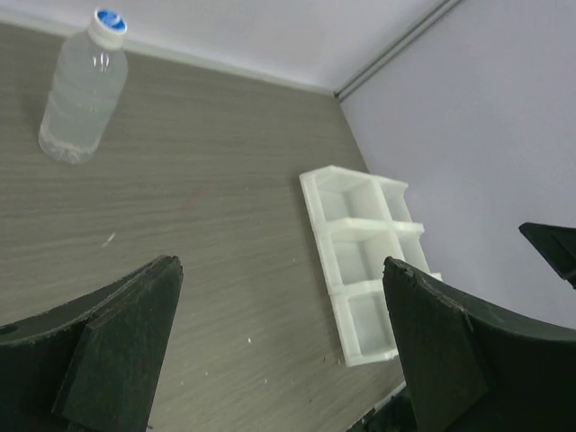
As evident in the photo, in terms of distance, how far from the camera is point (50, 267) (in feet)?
1.297

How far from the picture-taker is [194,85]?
2.142 feet

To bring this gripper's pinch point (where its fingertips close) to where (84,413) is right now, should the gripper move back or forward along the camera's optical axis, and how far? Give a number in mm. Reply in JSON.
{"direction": "back", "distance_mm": 73}

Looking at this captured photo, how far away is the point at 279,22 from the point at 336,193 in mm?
370

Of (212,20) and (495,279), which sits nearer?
(212,20)

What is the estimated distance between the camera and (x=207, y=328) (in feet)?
1.589

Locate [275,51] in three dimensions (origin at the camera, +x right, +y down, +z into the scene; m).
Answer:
(-0.029, -0.364, 0.771)

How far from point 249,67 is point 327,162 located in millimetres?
273

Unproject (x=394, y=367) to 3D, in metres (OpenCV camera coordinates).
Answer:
(0.210, 0.297, 0.696)

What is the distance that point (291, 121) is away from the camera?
802mm

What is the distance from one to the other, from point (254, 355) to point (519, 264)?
612 millimetres

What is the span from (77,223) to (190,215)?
153 mm

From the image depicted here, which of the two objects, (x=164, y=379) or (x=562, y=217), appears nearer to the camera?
(x=164, y=379)

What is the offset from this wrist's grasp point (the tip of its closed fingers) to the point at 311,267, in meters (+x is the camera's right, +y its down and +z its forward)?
(0.046, 0.074, 0.509)

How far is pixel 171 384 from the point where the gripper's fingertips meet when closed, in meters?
0.362

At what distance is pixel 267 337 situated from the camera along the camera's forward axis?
53.9cm

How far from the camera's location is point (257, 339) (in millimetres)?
527

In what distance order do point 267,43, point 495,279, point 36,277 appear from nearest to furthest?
point 36,277, point 267,43, point 495,279

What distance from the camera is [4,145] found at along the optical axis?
41.4 cm

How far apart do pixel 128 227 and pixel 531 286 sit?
2.610 ft

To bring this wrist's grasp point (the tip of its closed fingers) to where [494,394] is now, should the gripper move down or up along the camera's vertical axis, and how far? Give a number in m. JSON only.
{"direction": "down", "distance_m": 0.017}

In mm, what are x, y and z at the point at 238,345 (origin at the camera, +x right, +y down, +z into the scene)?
(-71, 182, 504)

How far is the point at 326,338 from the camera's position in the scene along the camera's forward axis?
61.2cm

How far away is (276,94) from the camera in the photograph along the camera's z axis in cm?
80.8

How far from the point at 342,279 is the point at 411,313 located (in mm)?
595

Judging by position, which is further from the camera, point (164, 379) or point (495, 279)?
point (495, 279)

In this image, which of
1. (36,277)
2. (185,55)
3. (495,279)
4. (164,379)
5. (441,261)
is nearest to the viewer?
(36,277)
